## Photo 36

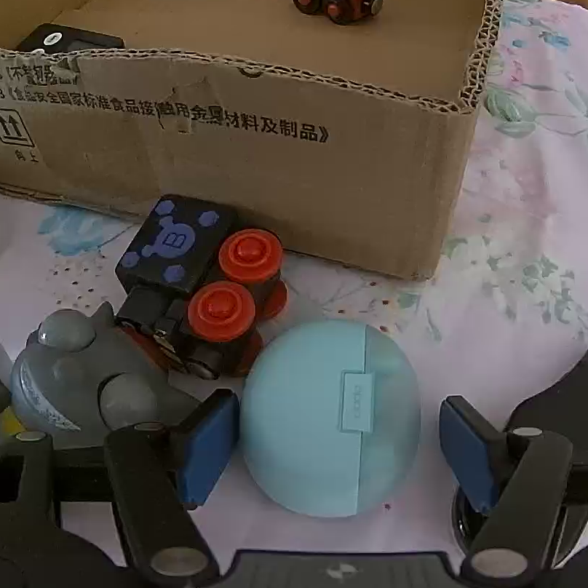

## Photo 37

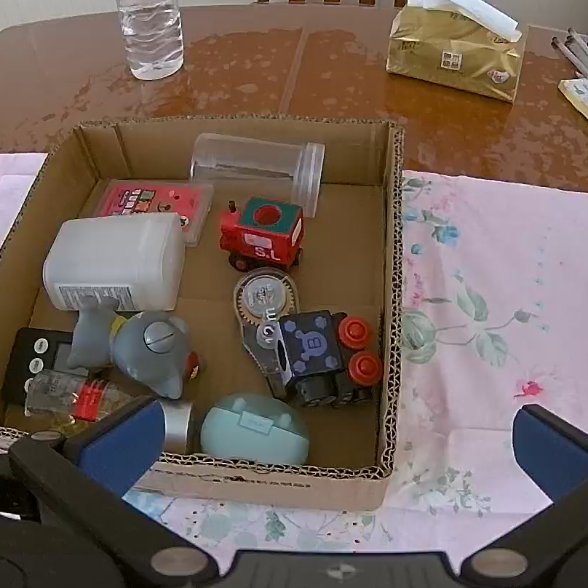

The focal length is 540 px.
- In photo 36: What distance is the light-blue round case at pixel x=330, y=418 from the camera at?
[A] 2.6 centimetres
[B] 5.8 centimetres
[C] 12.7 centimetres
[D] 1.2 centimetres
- C
